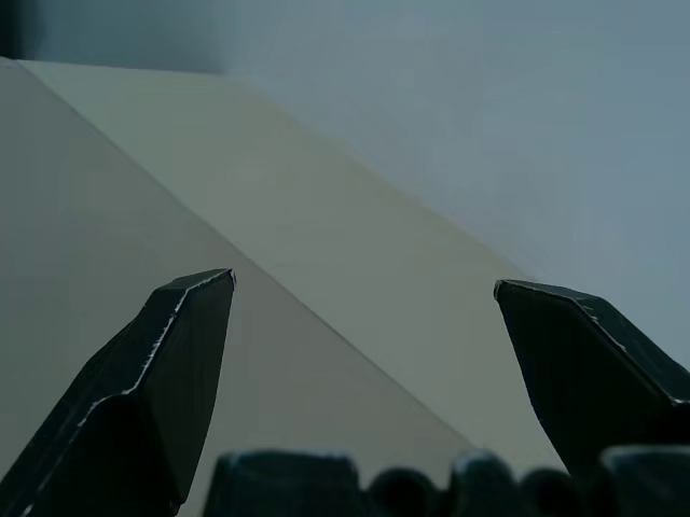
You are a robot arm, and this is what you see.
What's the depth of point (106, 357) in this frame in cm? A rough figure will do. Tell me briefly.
It's about 6 cm away.
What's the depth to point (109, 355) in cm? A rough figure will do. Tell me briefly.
Maybe 6 cm.
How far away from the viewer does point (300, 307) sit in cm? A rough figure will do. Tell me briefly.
Maybe 34 cm.
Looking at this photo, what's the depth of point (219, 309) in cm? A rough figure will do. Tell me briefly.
9 cm or so.
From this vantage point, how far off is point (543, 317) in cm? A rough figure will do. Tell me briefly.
The camera is 8 cm from point (543, 317).
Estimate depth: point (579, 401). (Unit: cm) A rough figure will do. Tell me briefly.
Depth: 7 cm.
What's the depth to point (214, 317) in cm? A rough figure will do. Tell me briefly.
Maybe 9 cm.
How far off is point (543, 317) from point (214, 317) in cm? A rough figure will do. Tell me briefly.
approx 7 cm
